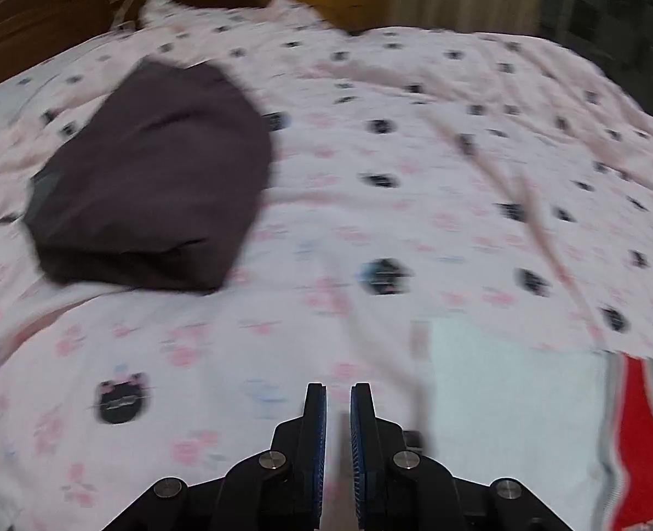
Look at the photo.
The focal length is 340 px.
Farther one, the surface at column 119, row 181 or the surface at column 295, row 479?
the surface at column 119, row 181
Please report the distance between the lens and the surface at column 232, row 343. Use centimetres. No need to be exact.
16 centimetres
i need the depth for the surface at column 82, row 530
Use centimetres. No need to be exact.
8 centimetres
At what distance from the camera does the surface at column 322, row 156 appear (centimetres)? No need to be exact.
33 centimetres
